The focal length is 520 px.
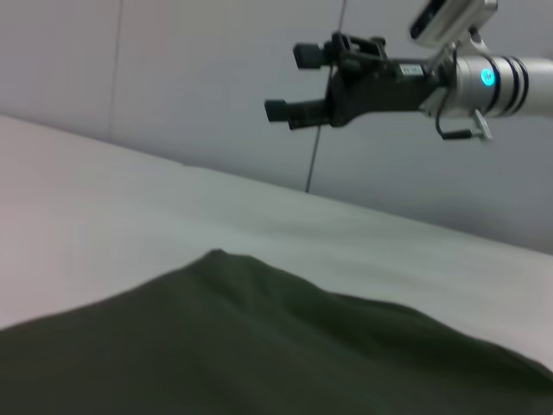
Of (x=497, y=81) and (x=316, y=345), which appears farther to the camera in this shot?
(x=497, y=81)

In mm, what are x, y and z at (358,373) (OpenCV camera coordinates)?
(54, 100, 327)

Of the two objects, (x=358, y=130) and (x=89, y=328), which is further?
(x=358, y=130)

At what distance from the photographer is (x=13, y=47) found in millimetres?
1004

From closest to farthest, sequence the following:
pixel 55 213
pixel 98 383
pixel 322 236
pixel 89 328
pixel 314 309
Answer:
pixel 98 383 → pixel 89 328 → pixel 314 309 → pixel 55 213 → pixel 322 236

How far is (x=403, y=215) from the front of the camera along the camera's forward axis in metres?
0.824

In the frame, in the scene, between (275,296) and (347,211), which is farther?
(347,211)

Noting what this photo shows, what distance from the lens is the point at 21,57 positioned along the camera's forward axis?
3.294ft

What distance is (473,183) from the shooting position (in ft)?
2.578

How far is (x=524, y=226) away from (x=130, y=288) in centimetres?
60.5

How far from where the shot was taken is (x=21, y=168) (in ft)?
2.189

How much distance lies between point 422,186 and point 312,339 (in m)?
0.518

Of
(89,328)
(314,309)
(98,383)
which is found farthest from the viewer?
(314,309)

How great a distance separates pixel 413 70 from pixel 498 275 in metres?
0.277

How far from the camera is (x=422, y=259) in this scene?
58.9 cm

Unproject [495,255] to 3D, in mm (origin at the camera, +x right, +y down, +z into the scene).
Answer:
(278, 55, 657)

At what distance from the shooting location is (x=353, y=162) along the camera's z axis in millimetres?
842

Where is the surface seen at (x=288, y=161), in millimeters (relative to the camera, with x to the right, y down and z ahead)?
(29, -83, 878)

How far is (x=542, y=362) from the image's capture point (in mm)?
396

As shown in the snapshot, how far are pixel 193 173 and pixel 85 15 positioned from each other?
0.386 metres

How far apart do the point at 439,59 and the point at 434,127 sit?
37.6cm

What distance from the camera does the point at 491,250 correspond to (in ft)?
2.222

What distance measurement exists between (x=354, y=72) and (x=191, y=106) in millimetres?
549
